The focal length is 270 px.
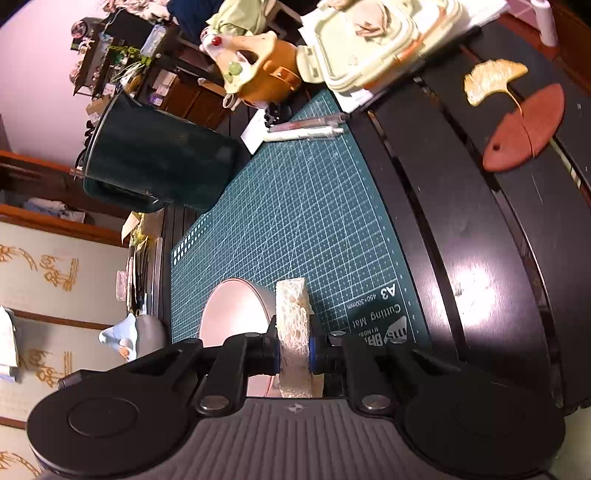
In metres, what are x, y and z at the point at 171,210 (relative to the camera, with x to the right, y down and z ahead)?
(-0.308, -0.118, 0.620)

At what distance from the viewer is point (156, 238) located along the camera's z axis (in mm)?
624

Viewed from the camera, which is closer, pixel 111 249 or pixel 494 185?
pixel 494 185

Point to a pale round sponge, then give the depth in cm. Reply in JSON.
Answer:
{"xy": [292, 321], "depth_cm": 11.1}

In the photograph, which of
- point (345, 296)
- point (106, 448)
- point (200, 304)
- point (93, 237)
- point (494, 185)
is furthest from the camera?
point (93, 237)

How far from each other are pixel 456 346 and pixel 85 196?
10.157 feet

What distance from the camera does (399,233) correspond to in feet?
0.626

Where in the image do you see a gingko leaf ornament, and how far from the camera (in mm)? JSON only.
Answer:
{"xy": [493, 79], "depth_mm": 136}

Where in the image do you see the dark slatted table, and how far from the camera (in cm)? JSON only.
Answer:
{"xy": [480, 258], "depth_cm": 14.4}

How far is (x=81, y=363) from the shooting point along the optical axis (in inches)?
46.65

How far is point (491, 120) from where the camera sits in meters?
0.142

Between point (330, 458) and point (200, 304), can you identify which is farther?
point (200, 304)

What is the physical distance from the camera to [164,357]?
2.85 inches

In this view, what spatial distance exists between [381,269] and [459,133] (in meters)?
0.120

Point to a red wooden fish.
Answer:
[525,129]

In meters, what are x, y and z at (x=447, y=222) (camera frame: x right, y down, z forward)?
(0.101, -0.024, 0.164)

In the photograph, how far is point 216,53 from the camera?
10.46 inches

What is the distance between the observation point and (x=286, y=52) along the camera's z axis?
27.3 centimetres

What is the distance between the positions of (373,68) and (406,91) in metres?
0.036

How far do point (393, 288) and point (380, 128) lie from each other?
142 mm

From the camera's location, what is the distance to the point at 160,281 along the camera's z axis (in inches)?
23.18
